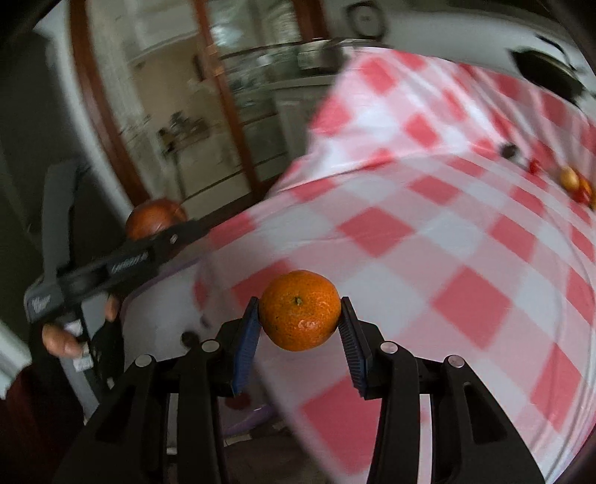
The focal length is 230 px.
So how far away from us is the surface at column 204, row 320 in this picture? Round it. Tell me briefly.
The estimated depth of the surface at column 204, row 320 from the camera is 17 centimeters.
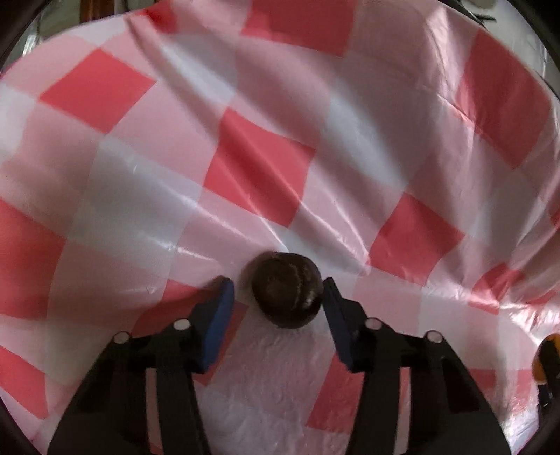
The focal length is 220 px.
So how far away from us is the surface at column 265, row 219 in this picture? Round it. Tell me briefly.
The estimated depth of the surface at column 265, row 219 from the camera is 13 centimeters.
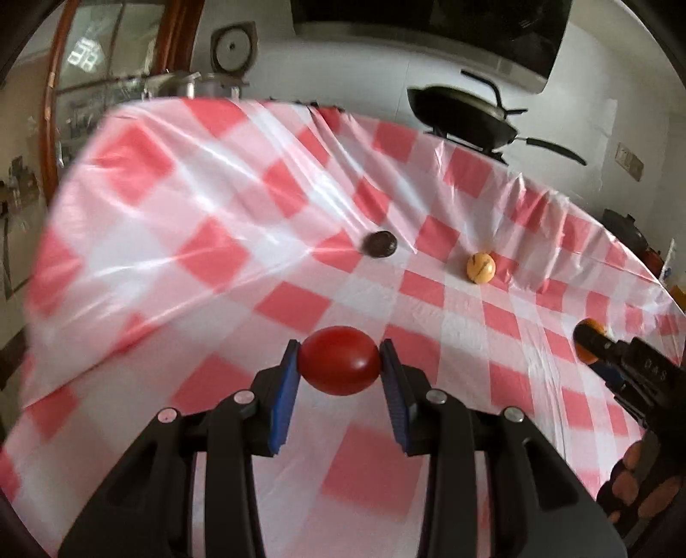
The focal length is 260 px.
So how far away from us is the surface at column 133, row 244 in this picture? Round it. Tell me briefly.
The estimated depth of the surface at column 133, row 244 from the camera is 16 centimeters.
